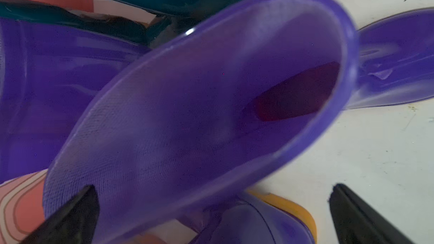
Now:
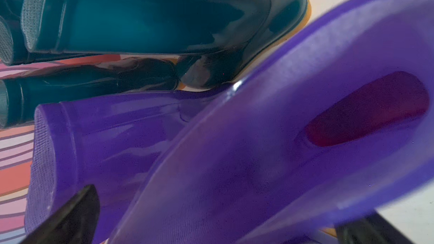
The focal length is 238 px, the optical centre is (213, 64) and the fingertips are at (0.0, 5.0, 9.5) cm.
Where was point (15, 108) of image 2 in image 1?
out of view
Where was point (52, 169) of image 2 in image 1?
[0, 77]
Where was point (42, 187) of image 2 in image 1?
out of view
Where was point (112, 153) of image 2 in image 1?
[64, 80]
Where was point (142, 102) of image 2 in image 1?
[105, 44]
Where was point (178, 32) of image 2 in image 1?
out of view
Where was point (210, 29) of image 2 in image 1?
out of view
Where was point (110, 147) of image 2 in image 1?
[62, 74]
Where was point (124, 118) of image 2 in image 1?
[84, 52]
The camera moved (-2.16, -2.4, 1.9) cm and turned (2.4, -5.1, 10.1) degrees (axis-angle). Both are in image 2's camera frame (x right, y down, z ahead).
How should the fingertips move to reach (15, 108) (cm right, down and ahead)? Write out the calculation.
In image 1: out of view, so can't triangulate
Estimated depth ≈ 23.0 cm
Right of the camera ≈ -19.3 cm
Down from the camera ≈ 4.0 cm
From the fingertips = (right, down, depth) - fingertips = (-19.3, 4.0, 23.0) - (0.0, 5.0, 9.5) = (-19.3, -1.0, 13.5) cm
If I closed now, would that point be between the fingertips? no
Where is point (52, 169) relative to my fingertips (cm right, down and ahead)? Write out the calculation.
In image 1: (0, 77)
Lens distortion: small, but non-square pixels can throw off triangulation
Estimated depth ≈ 15.6 cm
Right of the camera ≈ -10.6 cm
Down from the camera ≈ 6.5 cm
From the fingertips = (right, down, depth) - fingertips = (-10.6, 6.5, 15.6) - (0.0, 5.0, 9.5) = (-10.6, 1.5, 6.1) cm
If I closed now, would that point be between the fingertips? no
